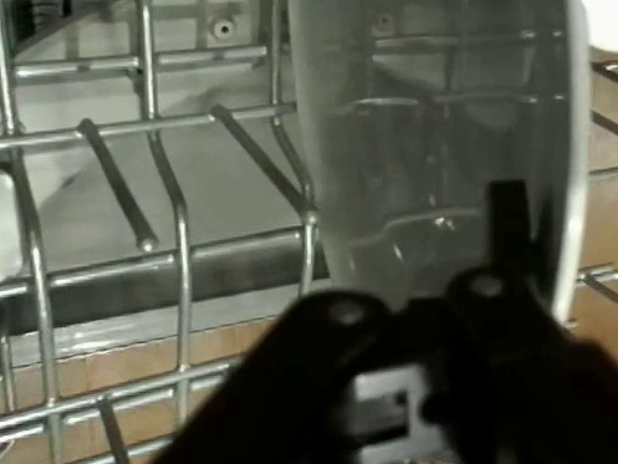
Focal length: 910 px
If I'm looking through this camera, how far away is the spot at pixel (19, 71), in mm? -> about 295 mm
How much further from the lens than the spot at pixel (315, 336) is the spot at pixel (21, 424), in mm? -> about 208 mm
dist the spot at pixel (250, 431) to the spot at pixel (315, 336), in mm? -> about 19 mm
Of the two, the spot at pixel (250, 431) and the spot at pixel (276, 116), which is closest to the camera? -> the spot at pixel (250, 431)
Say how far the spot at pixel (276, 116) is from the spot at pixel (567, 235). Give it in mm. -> about 194 mm
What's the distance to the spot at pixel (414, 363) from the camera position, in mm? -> about 118 mm
